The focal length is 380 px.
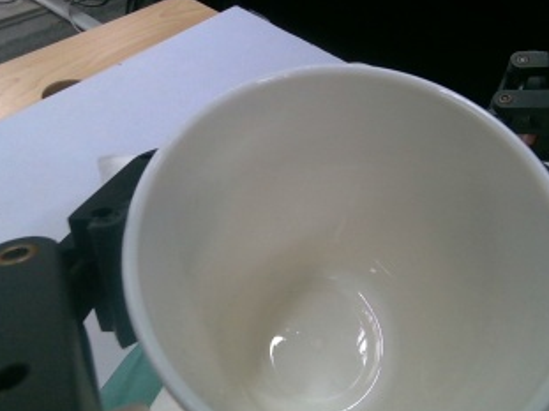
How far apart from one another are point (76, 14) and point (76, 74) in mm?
1403

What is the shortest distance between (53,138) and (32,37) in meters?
1.457

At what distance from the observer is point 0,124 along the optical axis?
13.61 inches

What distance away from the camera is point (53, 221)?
11.55 inches

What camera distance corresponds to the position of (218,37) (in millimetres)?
466

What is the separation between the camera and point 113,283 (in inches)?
3.01

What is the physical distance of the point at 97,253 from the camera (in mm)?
74

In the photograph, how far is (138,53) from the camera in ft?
1.528

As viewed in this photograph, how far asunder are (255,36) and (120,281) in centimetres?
46.4

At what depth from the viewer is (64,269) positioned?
0.068m

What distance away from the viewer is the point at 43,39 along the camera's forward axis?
149.0 centimetres

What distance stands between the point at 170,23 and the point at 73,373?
543 millimetres

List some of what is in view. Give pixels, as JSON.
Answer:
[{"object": "cup", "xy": [355, 258]}]

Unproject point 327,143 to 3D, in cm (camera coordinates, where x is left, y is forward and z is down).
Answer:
(-1.4, 10.0, -1.6)

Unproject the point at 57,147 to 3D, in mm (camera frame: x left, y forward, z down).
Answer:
(182, 337, -49)

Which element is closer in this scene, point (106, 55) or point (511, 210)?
point (511, 210)

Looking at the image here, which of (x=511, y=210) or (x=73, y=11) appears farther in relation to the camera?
(x=73, y=11)

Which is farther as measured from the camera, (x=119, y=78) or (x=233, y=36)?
(x=233, y=36)
